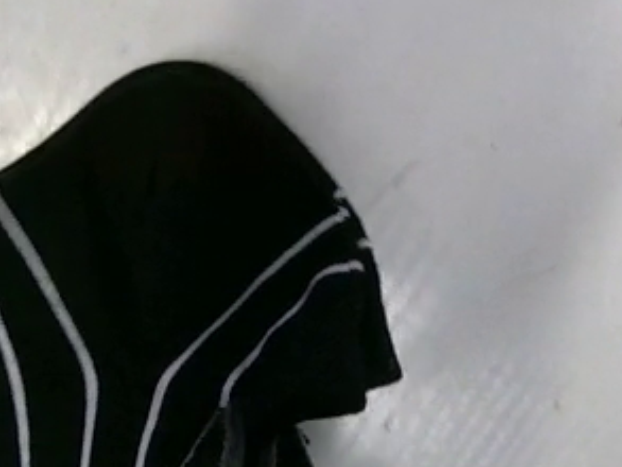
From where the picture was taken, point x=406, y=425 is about 6.3in away.
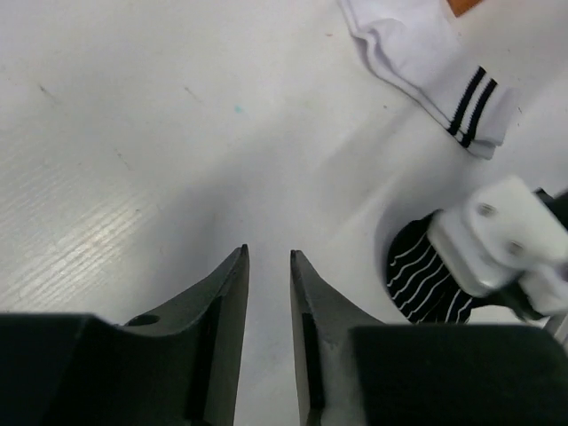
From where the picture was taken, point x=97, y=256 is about 8.5in away.
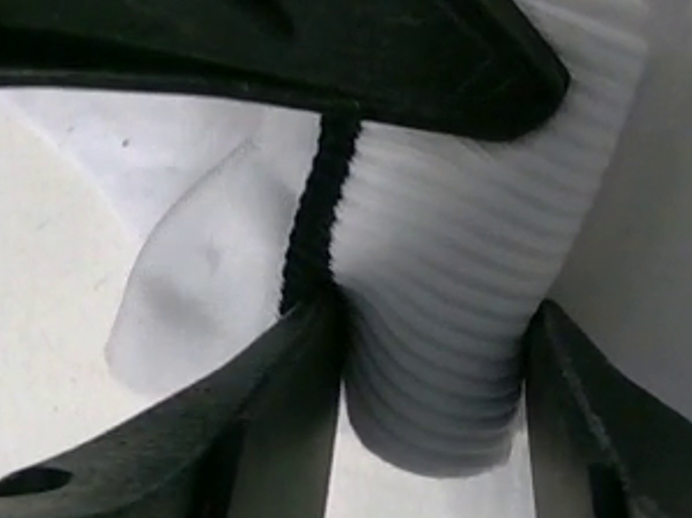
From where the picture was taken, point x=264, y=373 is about 4.3in away.
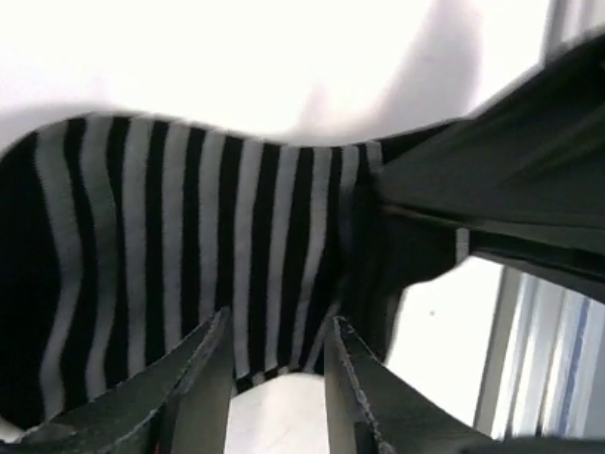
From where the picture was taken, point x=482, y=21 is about 10.0in away.
